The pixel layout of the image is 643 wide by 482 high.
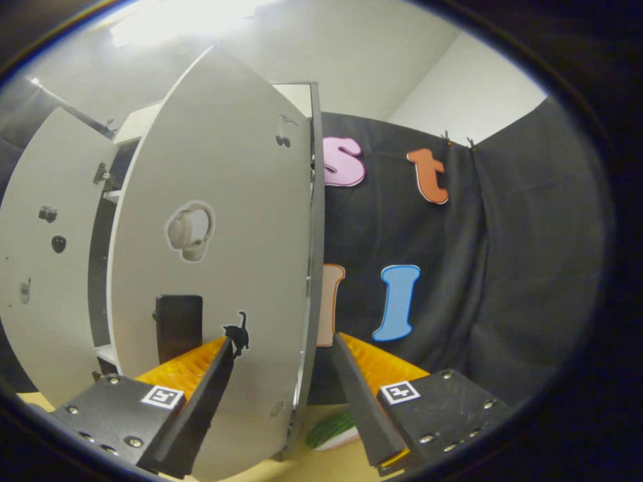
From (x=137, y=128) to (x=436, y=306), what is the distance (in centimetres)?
114.6

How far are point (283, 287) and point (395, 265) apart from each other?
1.813 feet

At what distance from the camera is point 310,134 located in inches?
14.12

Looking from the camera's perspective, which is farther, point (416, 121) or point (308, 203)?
point (416, 121)

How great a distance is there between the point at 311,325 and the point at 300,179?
0.817 ft

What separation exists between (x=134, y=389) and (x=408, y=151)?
3.322ft

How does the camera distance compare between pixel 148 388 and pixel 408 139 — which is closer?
pixel 148 388

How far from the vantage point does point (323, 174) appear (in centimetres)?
34.3

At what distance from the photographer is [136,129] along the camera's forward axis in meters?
0.327

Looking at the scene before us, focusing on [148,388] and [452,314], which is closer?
[148,388]

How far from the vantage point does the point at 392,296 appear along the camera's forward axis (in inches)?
28.28

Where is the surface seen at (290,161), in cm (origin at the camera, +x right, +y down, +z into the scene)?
(-4.0, -13.0, 29.6)

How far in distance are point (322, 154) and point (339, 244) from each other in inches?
15.92

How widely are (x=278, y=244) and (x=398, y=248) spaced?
0.574 metres

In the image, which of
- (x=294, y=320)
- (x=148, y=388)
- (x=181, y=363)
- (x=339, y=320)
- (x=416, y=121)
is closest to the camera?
(x=148, y=388)

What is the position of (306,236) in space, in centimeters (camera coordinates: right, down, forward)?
(-2.2, -0.7, 32.1)

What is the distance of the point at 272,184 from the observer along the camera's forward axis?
0.257m

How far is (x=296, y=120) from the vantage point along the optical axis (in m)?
0.323

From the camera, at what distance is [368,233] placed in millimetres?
725

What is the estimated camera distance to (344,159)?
74.6 centimetres

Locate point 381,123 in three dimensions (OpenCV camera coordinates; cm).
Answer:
(29.3, -58.0, 82.2)

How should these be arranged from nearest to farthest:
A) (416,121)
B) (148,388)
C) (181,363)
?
(148,388) → (181,363) → (416,121)

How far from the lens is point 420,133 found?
84.9 cm
